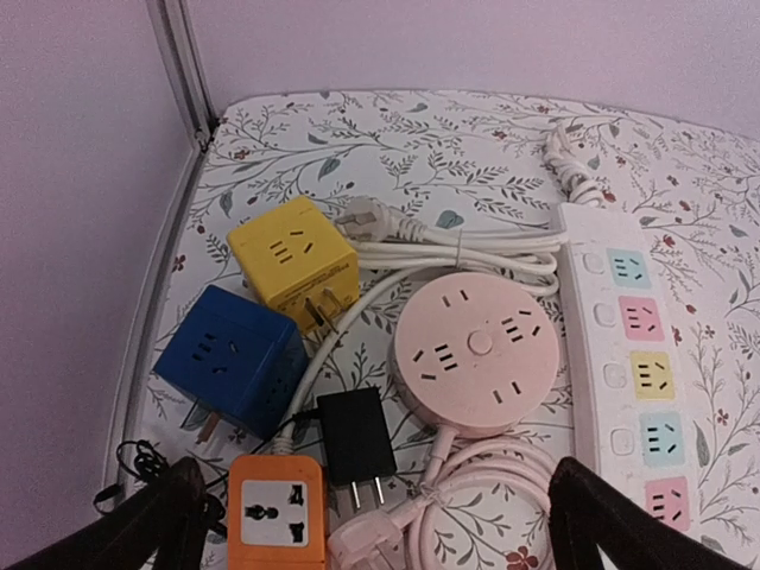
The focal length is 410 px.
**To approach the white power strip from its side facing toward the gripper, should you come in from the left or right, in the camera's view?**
Left

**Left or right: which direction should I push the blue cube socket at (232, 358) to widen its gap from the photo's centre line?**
Left

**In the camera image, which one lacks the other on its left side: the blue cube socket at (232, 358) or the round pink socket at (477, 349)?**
The blue cube socket

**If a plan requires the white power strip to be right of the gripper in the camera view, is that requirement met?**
Yes

